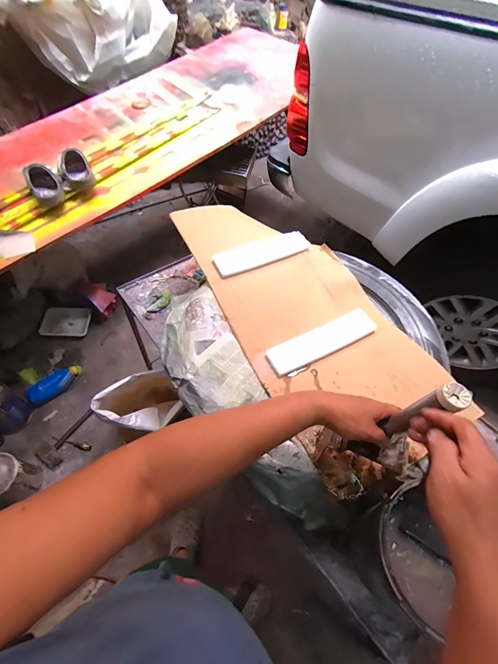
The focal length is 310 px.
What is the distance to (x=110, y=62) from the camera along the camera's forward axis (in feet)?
5.649

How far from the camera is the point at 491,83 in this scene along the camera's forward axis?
894mm

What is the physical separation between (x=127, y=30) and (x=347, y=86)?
1.386 metres

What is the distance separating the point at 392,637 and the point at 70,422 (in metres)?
1.507

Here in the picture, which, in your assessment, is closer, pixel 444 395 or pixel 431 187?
pixel 444 395

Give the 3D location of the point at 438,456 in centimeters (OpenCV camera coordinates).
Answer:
(19.0, 12.6, 30.8)

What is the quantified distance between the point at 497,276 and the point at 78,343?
88.05 inches

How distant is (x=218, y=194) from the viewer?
2.308 m

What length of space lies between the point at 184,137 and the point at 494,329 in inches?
65.87

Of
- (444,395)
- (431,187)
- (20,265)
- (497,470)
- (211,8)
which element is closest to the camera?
(497,470)

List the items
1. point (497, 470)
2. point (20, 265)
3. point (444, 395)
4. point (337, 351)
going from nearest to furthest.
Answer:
1. point (497, 470)
2. point (444, 395)
3. point (337, 351)
4. point (20, 265)

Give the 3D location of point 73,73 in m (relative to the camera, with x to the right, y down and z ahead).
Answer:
(-0.926, -1.366, 1.620)

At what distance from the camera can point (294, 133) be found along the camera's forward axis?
4.286 feet

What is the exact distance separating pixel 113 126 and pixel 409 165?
134.1 centimetres

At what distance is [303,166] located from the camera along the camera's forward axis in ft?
4.524

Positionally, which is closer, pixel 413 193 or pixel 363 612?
pixel 363 612

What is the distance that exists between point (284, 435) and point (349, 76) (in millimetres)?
1256

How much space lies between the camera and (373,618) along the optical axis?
0.641 m

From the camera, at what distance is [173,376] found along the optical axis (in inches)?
27.24

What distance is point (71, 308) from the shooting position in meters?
1.870

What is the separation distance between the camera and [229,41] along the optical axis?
1.817 meters

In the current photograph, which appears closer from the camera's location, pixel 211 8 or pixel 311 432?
pixel 311 432

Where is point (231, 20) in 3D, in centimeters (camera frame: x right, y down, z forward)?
(-10.4, -188.4, 185.3)
